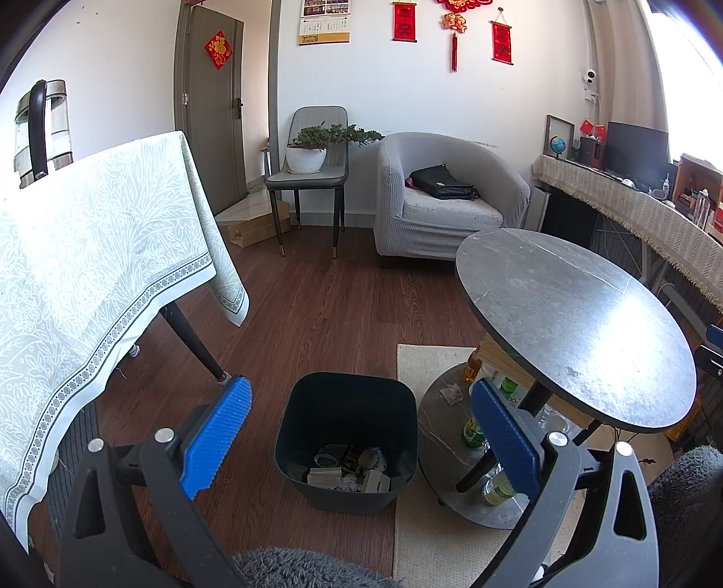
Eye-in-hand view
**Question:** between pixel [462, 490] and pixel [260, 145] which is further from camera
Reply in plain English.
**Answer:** Farther: pixel [260, 145]

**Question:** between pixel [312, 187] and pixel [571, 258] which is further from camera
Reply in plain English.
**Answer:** Farther: pixel [312, 187]

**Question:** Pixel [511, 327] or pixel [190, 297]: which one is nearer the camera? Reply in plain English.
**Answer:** That would be pixel [511, 327].

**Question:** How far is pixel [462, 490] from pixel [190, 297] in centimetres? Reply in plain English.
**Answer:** 132.5 cm

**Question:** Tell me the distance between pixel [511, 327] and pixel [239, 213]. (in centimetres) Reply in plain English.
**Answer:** About 243.1 cm apart.

